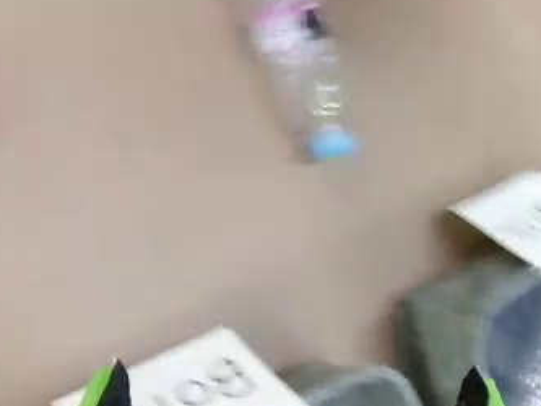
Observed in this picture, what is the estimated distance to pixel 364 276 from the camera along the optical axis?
473 mm

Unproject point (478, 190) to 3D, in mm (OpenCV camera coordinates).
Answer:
(201, -14, 547)

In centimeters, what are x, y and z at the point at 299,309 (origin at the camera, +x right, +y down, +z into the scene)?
(2.3, 8.1, 44.3)

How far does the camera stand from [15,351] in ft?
1.153

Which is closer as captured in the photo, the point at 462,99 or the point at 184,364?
the point at 184,364

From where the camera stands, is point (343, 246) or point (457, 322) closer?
point (457, 322)

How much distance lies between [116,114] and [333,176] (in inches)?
7.11

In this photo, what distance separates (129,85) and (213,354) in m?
0.203

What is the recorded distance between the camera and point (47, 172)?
1.256 feet

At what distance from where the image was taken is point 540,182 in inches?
20.61

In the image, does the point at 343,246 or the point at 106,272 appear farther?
the point at 343,246

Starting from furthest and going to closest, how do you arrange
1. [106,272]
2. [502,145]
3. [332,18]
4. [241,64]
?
[502,145]
[332,18]
[241,64]
[106,272]

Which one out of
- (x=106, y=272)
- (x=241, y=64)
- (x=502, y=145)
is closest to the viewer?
(x=106, y=272)

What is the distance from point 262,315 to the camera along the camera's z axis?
0.429 metres

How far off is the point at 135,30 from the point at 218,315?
224mm

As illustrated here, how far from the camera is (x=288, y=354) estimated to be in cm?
43.3

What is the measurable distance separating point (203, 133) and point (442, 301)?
0.727 ft

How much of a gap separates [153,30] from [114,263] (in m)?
0.182

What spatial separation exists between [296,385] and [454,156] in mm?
278

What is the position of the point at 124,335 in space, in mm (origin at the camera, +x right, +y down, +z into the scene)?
(-99, 89, 384)

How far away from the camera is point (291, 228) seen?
0.454 m

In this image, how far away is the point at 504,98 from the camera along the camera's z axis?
23.32 inches

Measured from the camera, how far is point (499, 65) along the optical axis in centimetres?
60.1
